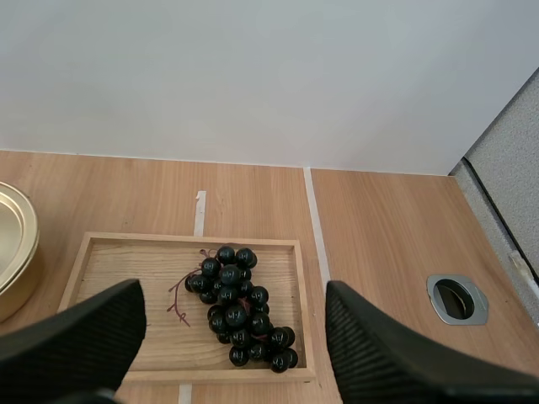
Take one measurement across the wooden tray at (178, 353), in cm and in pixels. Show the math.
Physical size: about 15.9 cm
Edge pixels: (185, 382), (190, 236)
Size in the image = sqrt((190 - 185)^2 + (382 - 236)^2) = 146 px
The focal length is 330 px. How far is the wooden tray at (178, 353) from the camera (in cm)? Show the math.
Distance = focal length * physical size / size in the image = 330 * 15.9 / 146 = 35.9 cm
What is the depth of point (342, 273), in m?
0.427
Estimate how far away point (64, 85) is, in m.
0.394
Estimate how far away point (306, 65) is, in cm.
39.3
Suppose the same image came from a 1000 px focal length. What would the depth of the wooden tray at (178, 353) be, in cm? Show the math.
Distance = focal length * physical size / size in the image = 1000 * 15.9 / 146 = 108.9 cm
